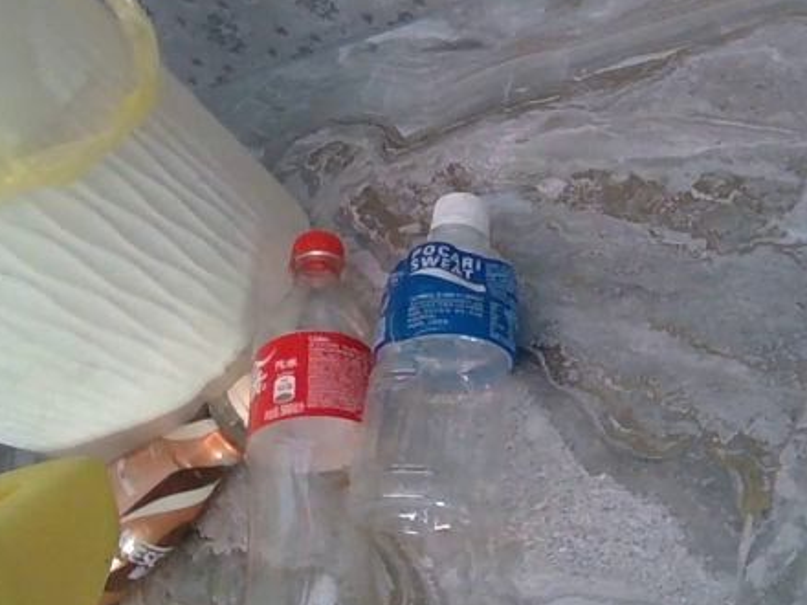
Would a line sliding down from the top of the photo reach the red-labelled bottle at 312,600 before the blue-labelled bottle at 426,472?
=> no
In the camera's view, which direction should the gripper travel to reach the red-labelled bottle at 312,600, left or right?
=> left
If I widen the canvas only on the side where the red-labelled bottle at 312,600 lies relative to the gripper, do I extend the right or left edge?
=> left
